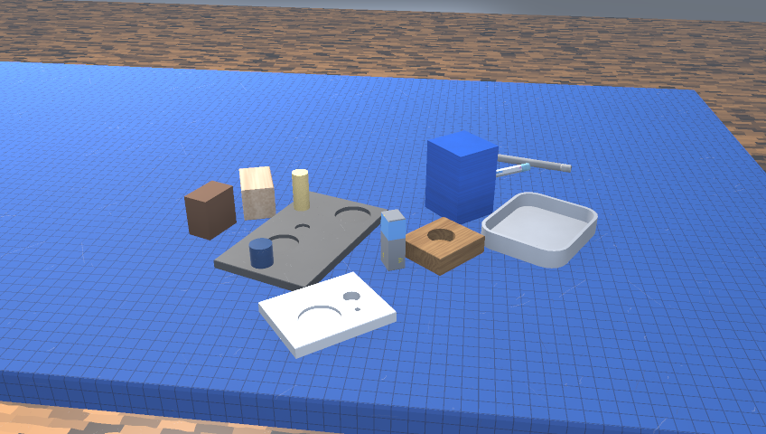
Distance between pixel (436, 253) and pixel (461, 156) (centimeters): 10 centimetres
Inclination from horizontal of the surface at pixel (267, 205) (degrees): 90 degrees
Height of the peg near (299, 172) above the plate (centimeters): 4 centimetres
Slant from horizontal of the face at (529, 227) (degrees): 0 degrees
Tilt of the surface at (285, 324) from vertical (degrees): 90 degrees
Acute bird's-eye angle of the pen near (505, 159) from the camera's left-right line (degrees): 22 degrees
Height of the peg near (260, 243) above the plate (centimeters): 2 centimetres
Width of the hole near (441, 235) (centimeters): 3 centimetres
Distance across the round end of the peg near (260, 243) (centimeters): 2 centimetres
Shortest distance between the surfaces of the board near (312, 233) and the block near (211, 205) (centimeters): 3 centimetres
